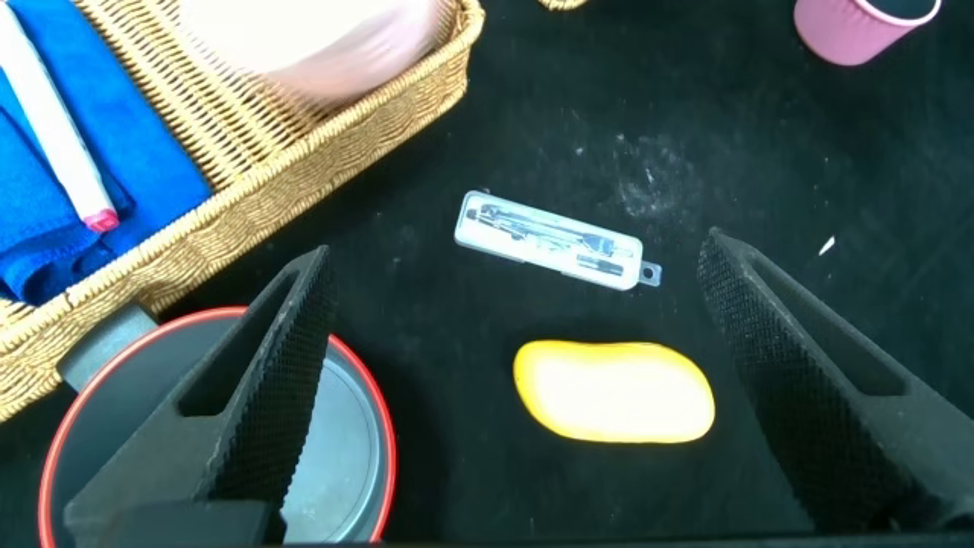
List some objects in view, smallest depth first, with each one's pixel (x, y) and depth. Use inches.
1. pale pink bowl: [327, 50]; 9.4 in
2. white marker: [64, 148]; 9.7 in
3. blue cloth: [151, 181]; 10.7 in
4. yellow mango: [620, 391]; 10.7 in
5. wicker basket: [268, 154]; 12.4 in
6. clear plastic case: [516, 232]; 12.8 in

